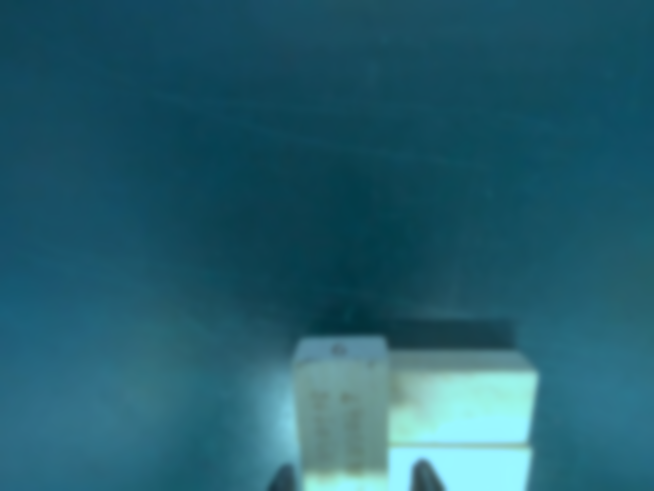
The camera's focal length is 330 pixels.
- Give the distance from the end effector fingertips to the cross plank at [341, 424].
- 1.8 centimetres
